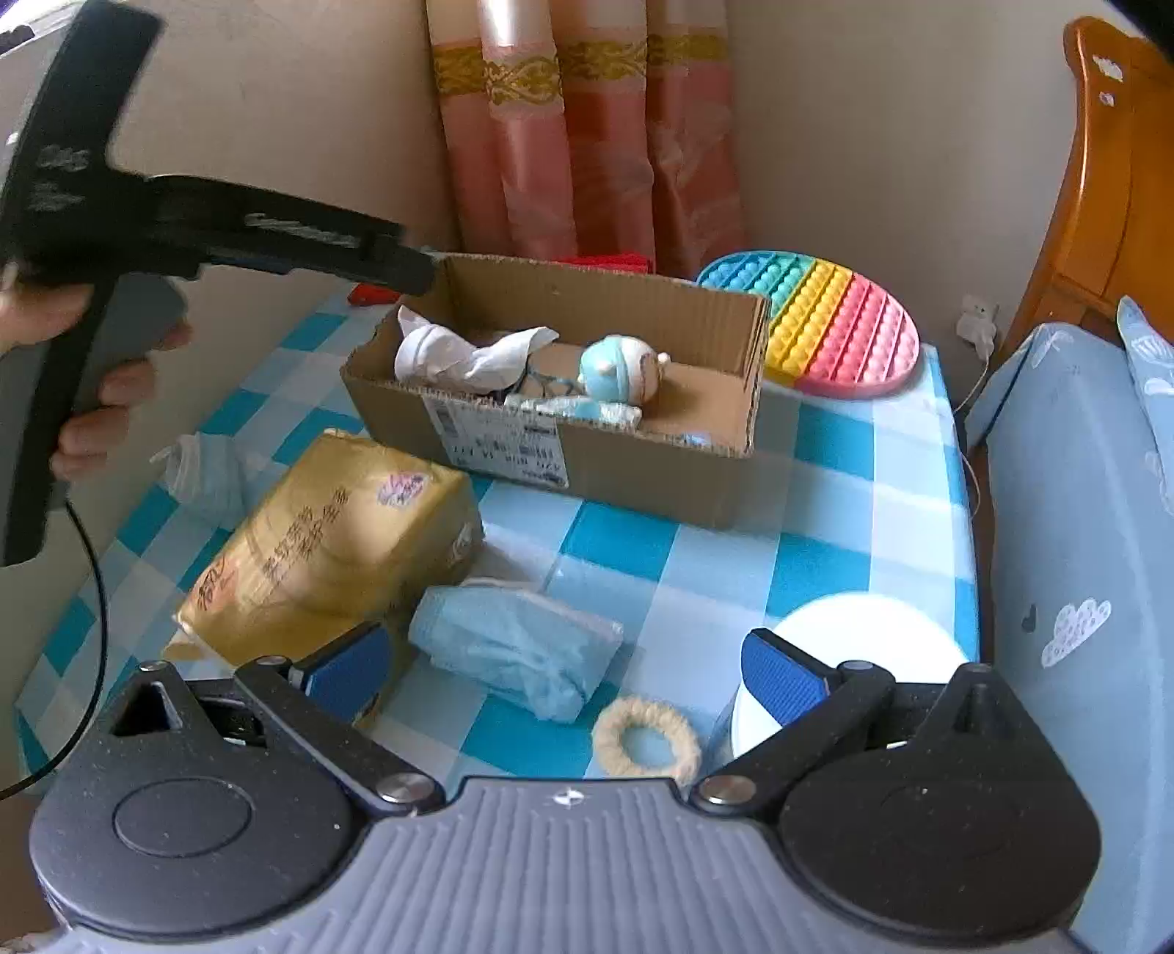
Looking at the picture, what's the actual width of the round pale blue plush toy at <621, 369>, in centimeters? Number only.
4.7

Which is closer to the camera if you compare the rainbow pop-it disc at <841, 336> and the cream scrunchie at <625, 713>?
cream scrunchie

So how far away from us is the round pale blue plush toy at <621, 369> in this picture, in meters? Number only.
0.301

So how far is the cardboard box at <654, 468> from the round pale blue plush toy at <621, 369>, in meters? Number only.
0.074

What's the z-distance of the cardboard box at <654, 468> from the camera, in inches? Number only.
10.1

